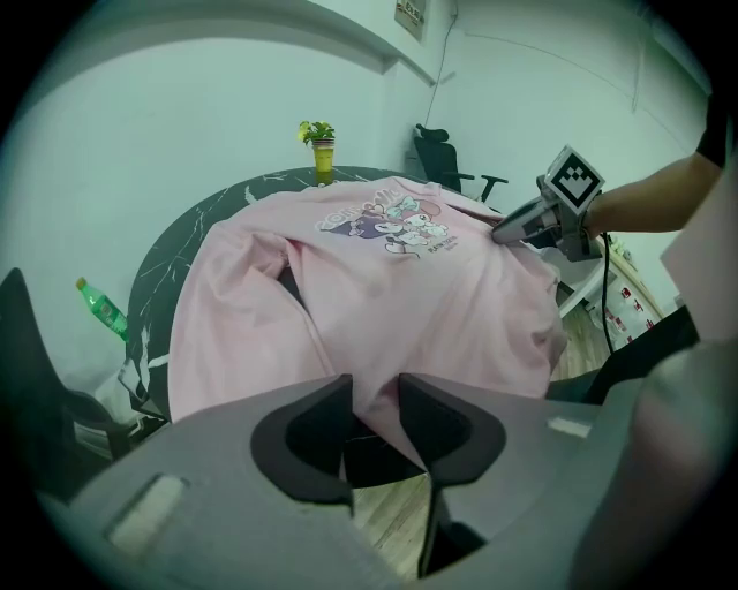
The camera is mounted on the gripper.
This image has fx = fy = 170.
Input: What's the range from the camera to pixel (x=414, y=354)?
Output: 116 millimetres
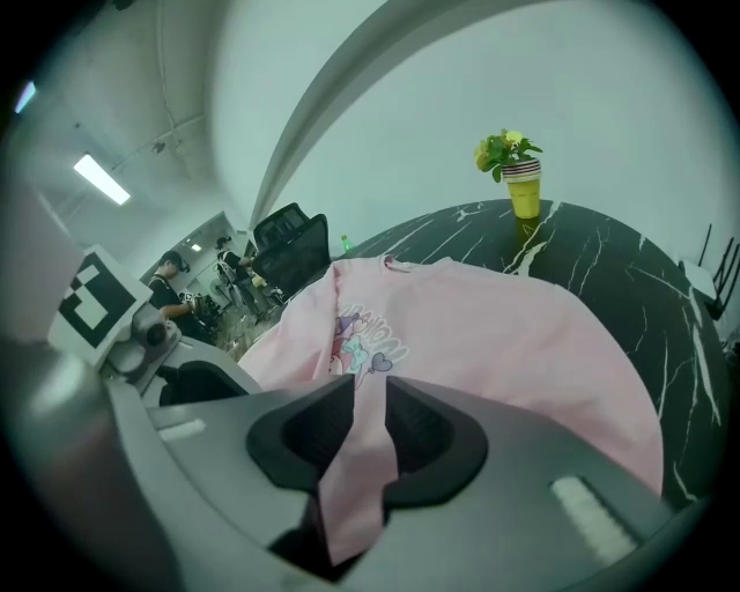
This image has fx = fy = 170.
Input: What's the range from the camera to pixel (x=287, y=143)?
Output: 939 millimetres
